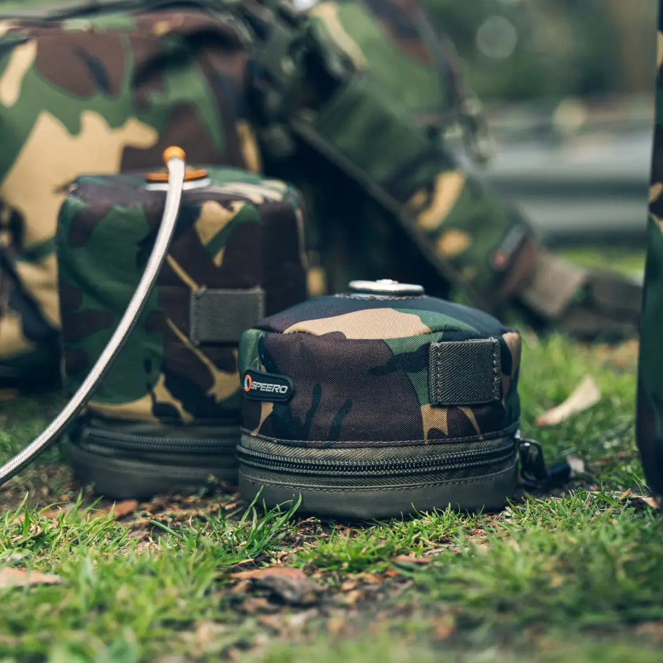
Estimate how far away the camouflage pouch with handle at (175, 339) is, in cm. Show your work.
Edge pixels: (187, 168), (187, 491)
Physical size: about 14.3 cm
Apparent size = 491 - 168 = 323 px
Focal length: about 3950 px
Depth = focal length * physical size / apparent size = 3950 * 14.3 / 323 = 174.9 cm
